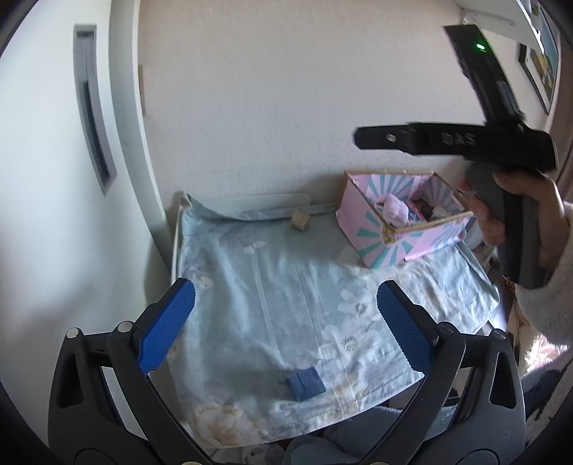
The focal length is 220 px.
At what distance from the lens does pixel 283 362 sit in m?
0.276

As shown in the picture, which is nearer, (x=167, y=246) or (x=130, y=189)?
(x=130, y=189)

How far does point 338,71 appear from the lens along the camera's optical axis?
30.2cm

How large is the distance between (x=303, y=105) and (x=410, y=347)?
0.378 metres

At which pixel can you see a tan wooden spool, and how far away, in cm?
(300,221), 45.4 cm

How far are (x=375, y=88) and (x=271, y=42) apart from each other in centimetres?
21.2

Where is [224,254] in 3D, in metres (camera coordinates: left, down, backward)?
(0.115, 0.044, -0.398)

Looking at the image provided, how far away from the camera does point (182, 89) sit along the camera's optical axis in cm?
26.4

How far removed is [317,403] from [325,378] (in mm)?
40

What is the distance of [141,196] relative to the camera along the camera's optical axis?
32.2 cm

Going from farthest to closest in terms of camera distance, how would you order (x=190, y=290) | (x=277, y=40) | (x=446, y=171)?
(x=446, y=171) → (x=277, y=40) → (x=190, y=290)

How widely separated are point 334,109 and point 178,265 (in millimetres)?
396

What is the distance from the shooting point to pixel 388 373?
0.255 meters

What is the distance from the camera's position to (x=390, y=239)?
1.111 feet

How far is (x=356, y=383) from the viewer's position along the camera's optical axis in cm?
25.0

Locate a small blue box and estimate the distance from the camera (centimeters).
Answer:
[306,383], 23.4 centimeters

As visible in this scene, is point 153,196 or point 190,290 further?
point 153,196

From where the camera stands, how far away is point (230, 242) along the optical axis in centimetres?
41.9

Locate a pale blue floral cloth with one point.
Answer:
(279,286)

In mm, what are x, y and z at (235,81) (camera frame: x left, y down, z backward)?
(80, -233, -282)
